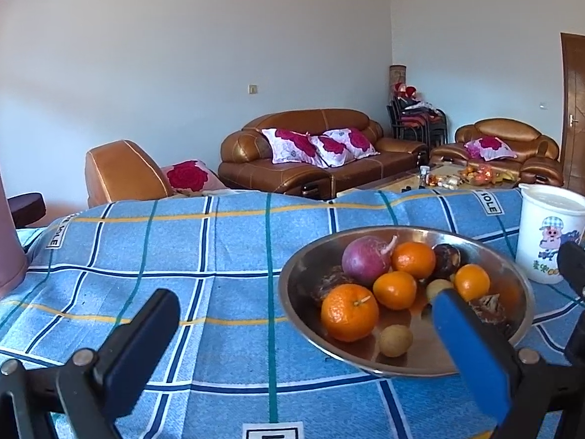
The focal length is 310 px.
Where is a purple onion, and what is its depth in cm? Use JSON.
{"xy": [364, 263], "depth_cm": 28.6}
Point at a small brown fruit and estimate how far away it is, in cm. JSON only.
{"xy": [395, 340], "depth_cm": 20.4}
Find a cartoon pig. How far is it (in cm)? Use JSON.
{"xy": [549, 233], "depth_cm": 25.0}
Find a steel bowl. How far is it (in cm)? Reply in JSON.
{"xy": [302, 270], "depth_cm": 29.6}
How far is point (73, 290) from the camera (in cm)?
27.7
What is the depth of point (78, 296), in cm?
27.0
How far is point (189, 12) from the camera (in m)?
2.188
